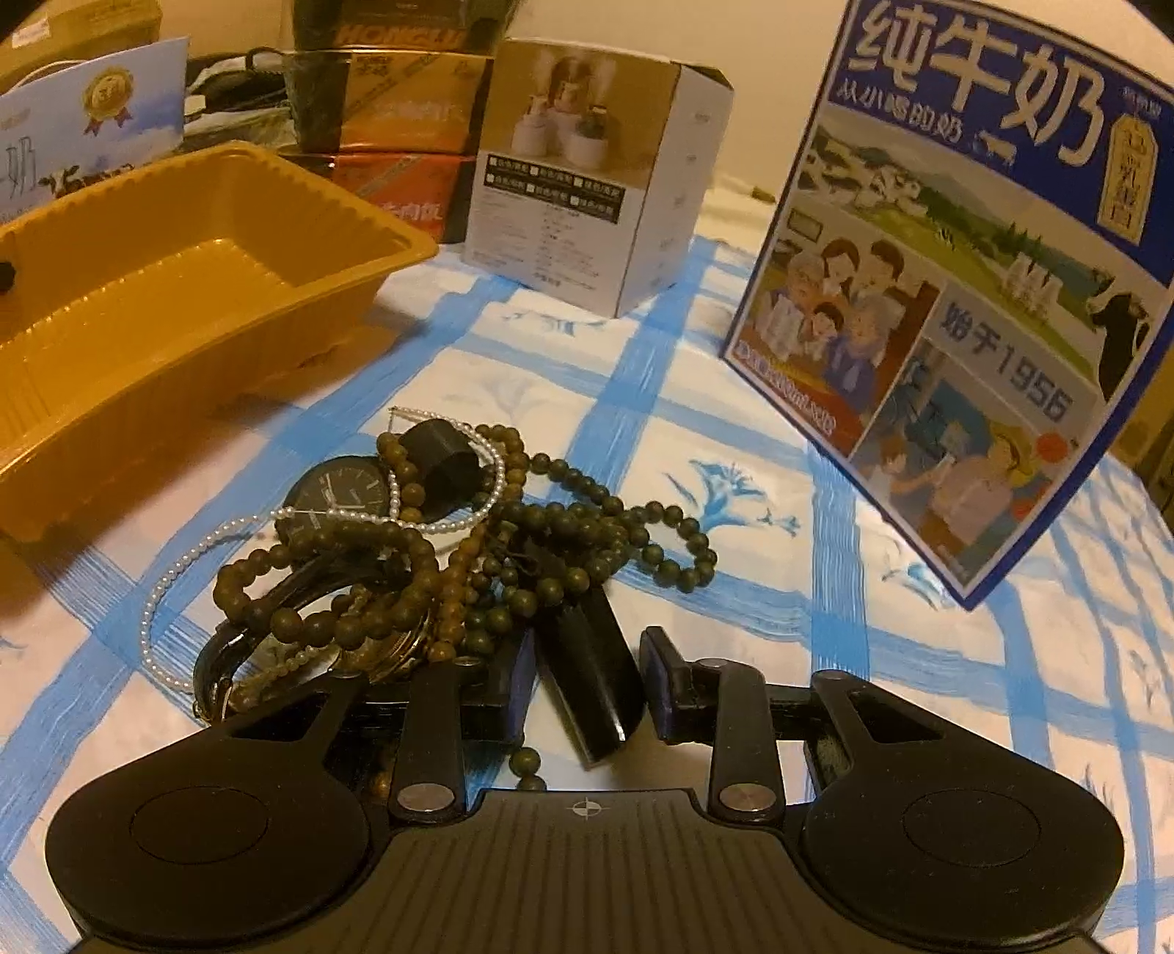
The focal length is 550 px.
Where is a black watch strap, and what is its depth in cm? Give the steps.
Location: (588, 661)
Edges: (561, 607), (623, 745)
Span in the image = √((623 − 561)² + (745 − 607)²) = 151 px
Actual span ≈ 4.2 cm
Distance = focal length × actual span ÷ span in the image = 550 × 4.2 ÷ 151 = 15.3 cm
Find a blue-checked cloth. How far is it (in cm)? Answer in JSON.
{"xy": [734, 441], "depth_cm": 27.7}
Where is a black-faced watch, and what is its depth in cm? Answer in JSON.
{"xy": [342, 489], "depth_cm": 17.9}
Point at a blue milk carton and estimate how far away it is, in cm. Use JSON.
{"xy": [991, 257], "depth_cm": 17.9}
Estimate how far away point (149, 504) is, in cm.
16.7
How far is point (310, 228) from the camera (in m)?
0.26
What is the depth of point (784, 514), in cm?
24.4
